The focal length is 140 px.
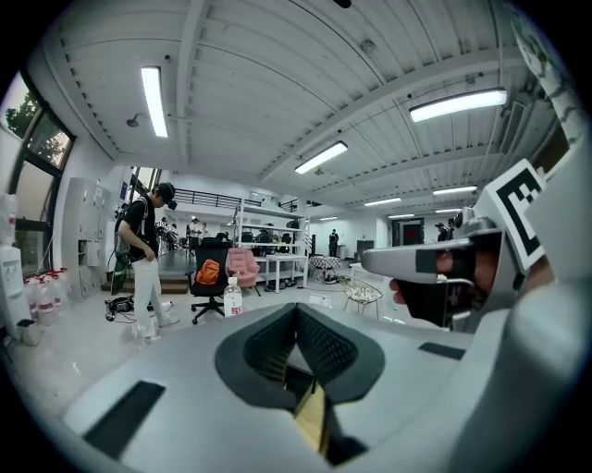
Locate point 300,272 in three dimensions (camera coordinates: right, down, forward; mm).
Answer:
(114, 1068, 4017)

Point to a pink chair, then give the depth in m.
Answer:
(245,267), 2.776 m

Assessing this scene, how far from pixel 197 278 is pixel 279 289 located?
176.8cm

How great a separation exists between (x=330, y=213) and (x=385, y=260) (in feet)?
20.546

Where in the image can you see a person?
[143,254]

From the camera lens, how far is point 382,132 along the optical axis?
5.870 ft

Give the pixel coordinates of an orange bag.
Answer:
(208, 272)

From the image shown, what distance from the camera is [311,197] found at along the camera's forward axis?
15.473 feet

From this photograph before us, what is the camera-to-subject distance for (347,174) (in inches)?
133.83

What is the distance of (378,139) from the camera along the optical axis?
1986mm

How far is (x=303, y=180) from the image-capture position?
397.4cm

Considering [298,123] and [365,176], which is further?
[365,176]

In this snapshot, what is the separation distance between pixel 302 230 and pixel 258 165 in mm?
2124

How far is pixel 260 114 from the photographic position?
1621mm

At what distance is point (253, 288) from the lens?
2.920 m

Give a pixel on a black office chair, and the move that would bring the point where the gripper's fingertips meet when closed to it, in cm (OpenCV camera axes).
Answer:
(211, 294), offset (-104.8, 65.4, 137.9)

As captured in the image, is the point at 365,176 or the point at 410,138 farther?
the point at 365,176

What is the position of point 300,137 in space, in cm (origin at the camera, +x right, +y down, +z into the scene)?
(6.8, -175.9, 215.5)

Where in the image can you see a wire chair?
(363, 296)

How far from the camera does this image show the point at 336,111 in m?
1.525

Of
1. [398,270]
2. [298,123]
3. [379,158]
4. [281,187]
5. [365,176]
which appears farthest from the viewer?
[281,187]

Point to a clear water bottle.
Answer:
(233,297)

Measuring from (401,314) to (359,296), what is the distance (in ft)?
3.697
